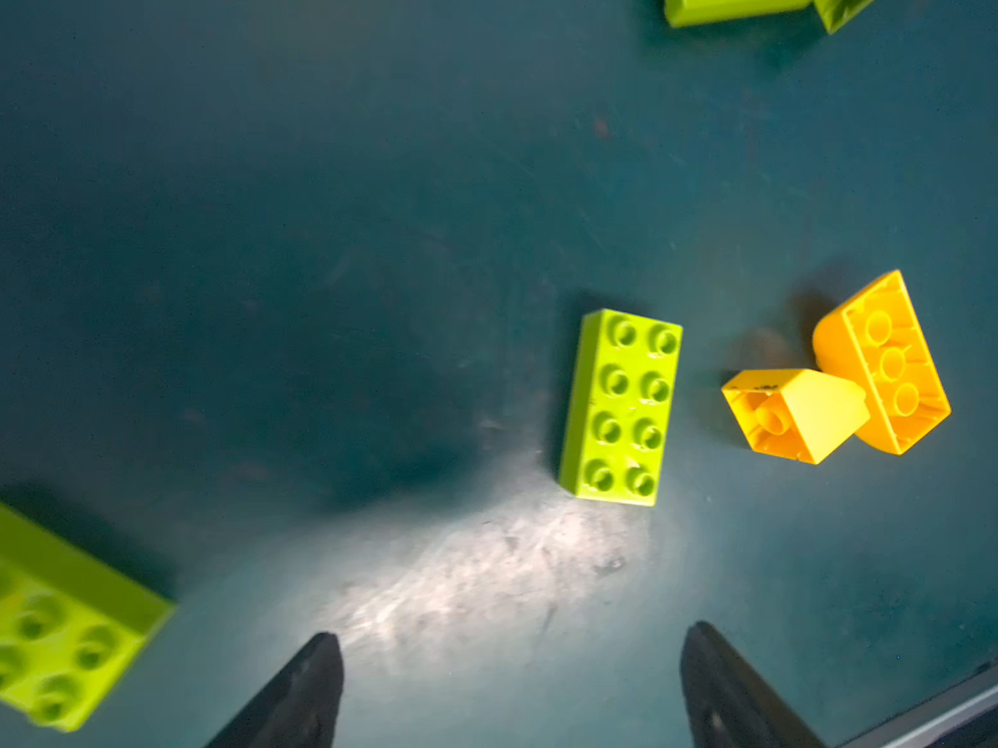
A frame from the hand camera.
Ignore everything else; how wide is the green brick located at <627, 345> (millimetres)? Best guess: 36 mm.
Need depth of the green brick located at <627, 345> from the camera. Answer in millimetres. I'd say 151 mm.
